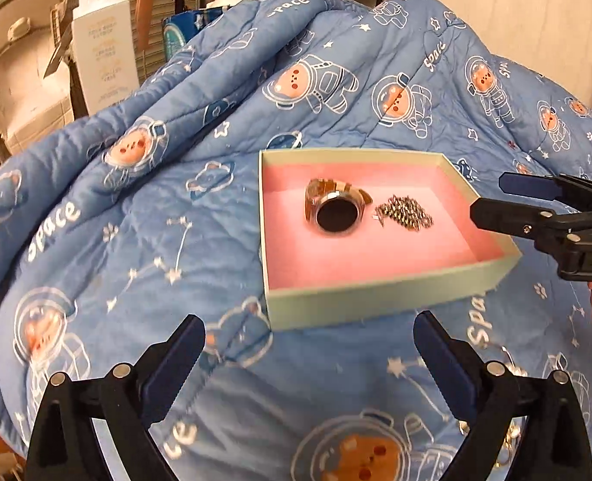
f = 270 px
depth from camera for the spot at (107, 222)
20.6 cm or so.
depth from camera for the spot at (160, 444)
10.3 cm or so.
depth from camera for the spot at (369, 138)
32.5 cm or so.
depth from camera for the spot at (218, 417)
12.2 cm or so.
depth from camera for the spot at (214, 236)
21.4 cm or so.
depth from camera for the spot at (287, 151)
23.4 cm or so.
